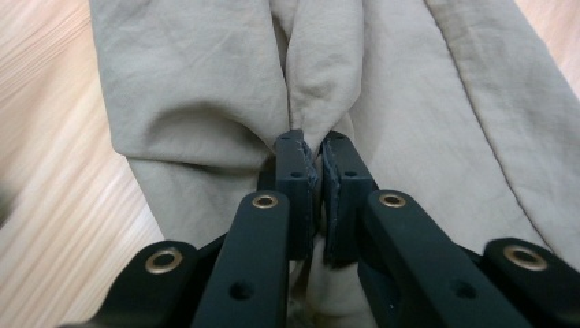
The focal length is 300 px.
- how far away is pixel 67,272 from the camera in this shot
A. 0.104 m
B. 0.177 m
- A
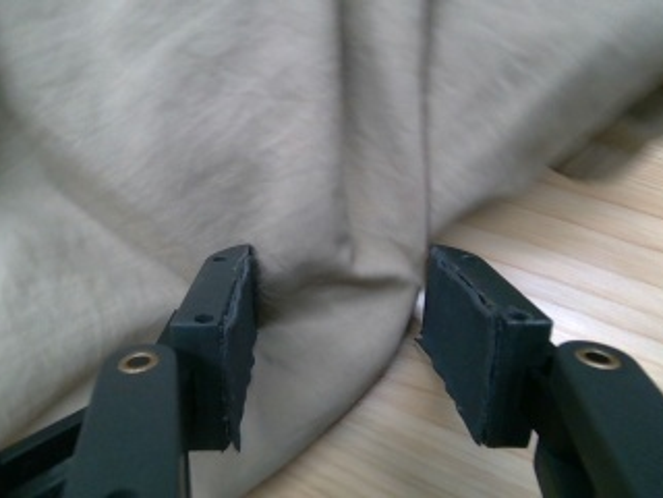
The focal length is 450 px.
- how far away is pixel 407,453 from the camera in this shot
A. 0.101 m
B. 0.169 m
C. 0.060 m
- A
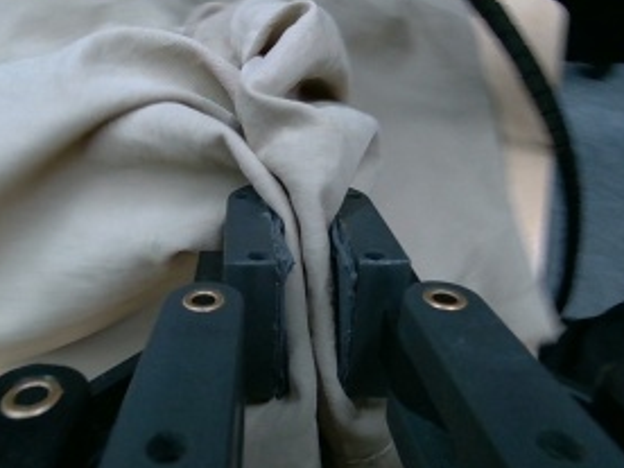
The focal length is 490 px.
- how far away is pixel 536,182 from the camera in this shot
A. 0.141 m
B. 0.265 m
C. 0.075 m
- B
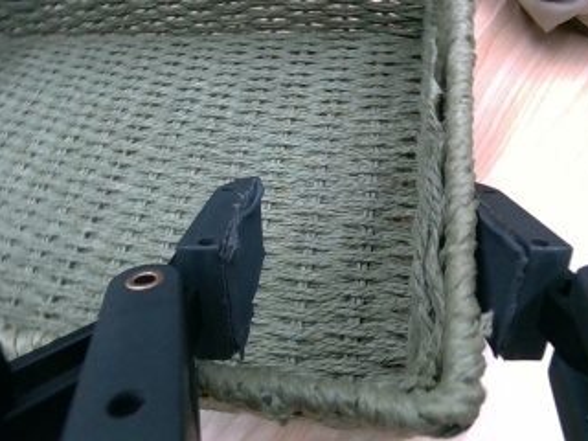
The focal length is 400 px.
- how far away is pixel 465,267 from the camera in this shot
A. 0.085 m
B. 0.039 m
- A
